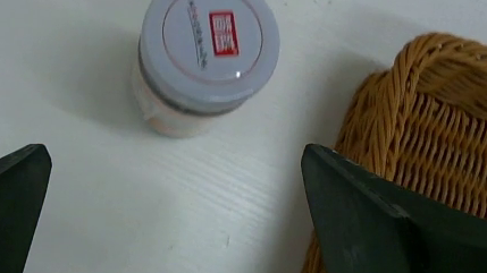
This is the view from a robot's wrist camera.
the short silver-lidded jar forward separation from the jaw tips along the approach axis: 2 inches.
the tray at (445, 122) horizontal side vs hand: Right.
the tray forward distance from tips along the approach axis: 4 inches.
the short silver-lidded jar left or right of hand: Right.
